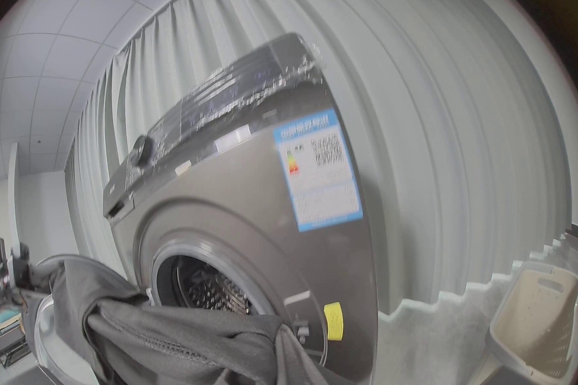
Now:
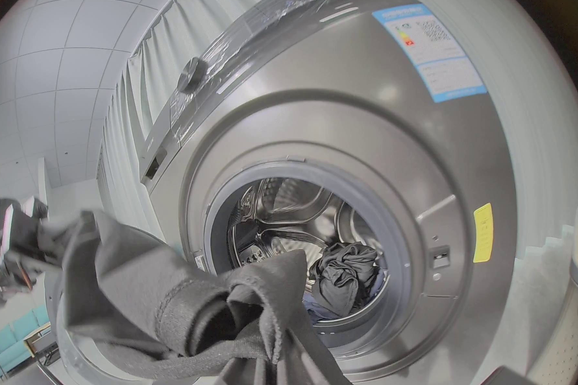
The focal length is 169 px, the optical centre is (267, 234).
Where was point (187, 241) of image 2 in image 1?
[140, 276]
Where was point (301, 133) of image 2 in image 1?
[211, 230]
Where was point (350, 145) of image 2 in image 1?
[240, 247]
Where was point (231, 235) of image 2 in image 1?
[176, 275]
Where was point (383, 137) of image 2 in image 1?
[261, 248]
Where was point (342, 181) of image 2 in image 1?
[233, 271]
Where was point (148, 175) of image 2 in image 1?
[111, 213]
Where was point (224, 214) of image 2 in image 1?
[166, 264]
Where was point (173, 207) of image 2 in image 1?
[129, 248]
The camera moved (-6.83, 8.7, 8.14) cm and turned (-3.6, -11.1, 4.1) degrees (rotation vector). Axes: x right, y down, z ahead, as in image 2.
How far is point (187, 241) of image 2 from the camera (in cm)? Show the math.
Match in image 1: (140, 276)
Lens distortion: too large to triangulate
Depth by eye ≈ 33.6 cm
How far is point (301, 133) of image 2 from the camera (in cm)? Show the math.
Match in image 1: (211, 230)
Lens distortion: too large to triangulate
Depth by eye ≈ 15.5 cm
